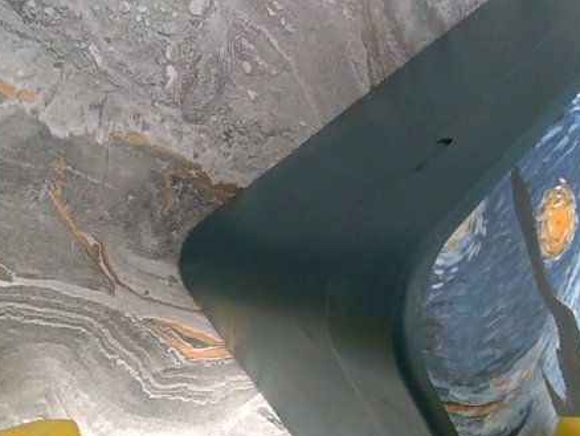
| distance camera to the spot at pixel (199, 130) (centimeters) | 13.0 |
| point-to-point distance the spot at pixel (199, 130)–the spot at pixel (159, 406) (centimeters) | 6.8 |
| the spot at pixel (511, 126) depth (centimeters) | 8.3 |
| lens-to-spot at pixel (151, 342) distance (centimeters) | 12.4 |
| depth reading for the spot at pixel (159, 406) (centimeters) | 12.5 |
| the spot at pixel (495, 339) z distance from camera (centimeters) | 7.6 |
